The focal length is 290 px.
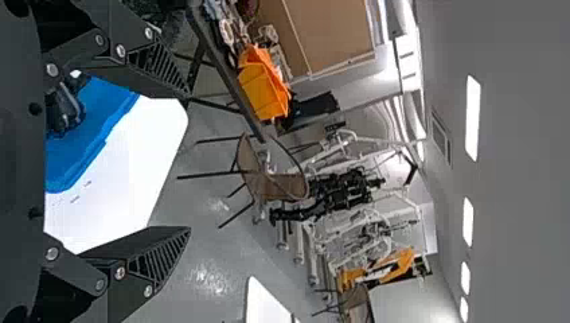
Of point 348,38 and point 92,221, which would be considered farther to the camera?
point 348,38

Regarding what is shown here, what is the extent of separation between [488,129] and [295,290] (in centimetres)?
298.9

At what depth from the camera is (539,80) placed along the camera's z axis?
245.0 centimetres

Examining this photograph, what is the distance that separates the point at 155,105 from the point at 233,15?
1119 millimetres

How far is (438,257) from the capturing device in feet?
23.149

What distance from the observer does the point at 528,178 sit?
2997 millimetres

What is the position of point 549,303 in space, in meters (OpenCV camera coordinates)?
(3.048, 1.677, 3.405)

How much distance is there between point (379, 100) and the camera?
15.930ft

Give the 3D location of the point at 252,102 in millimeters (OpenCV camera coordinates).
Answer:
(-190, -296, 1504)

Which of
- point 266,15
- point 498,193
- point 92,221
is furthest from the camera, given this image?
point 498,193

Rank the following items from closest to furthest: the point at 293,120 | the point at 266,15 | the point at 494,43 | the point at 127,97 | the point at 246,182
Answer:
the point at 127,97
the point at 246,182
the point at 494,43
the point at 266,15
the point at 293,120

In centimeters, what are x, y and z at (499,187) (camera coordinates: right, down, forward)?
(262.5, 34.1, 360.7)

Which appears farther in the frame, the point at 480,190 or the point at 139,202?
the point at 480,190

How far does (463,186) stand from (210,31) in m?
4.696

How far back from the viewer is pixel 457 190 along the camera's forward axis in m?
4.894

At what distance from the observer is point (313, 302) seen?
401.6 centimetres

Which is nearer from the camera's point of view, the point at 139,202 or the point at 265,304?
the point at 139,202

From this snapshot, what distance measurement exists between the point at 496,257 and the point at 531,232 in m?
1.266

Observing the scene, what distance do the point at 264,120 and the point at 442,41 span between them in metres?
3.321

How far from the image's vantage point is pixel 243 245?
103.15 inches

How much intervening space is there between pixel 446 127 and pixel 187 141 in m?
3.962

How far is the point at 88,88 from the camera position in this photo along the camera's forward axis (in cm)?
54.7

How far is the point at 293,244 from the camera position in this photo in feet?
12.895
